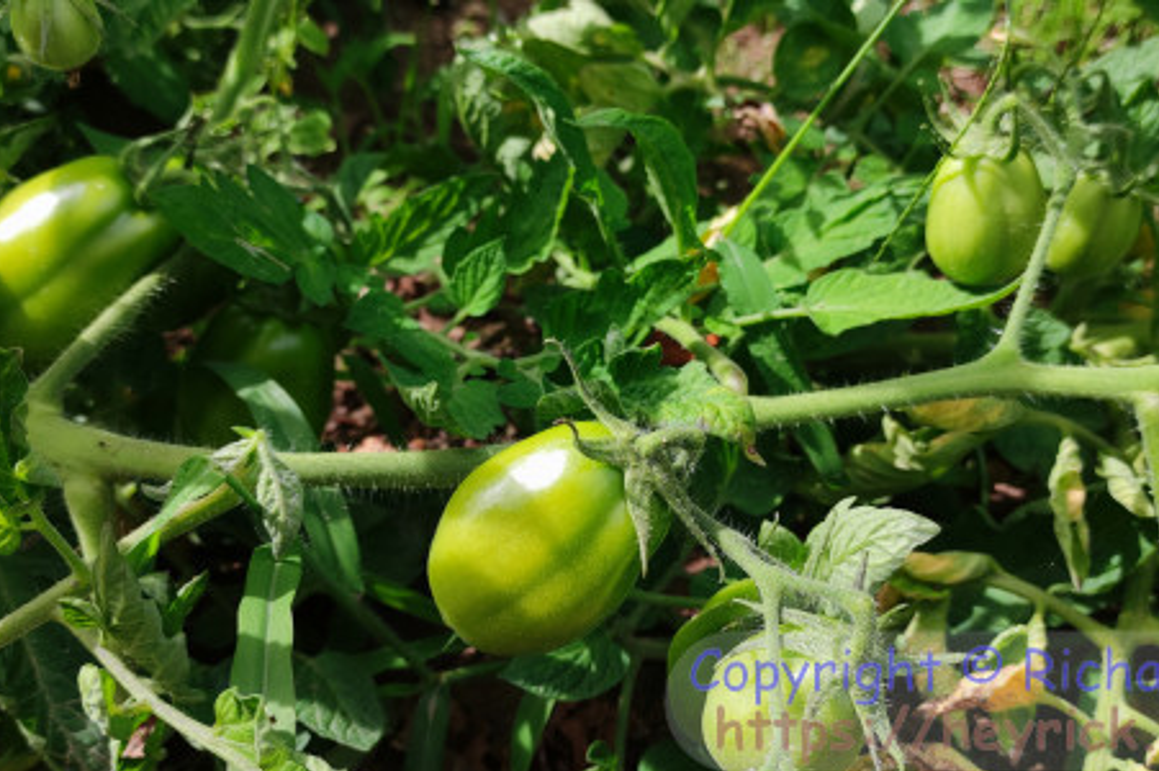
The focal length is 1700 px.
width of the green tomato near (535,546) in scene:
0.047 m
